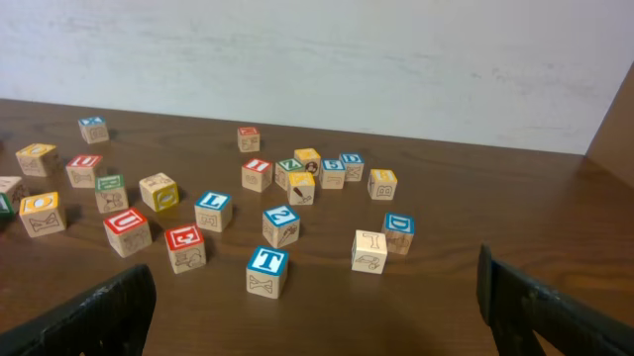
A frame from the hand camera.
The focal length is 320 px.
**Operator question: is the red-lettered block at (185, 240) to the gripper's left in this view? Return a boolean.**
true

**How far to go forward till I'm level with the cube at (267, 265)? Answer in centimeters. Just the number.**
15.0

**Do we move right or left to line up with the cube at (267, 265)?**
left

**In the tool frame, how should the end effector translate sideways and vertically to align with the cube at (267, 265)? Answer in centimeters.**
left 4.1, then down 11.5

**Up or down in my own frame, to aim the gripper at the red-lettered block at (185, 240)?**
down

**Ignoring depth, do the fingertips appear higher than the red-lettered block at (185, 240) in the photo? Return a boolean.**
false

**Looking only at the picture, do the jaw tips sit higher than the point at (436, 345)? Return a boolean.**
true

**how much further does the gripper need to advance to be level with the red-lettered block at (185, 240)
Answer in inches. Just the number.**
6.7

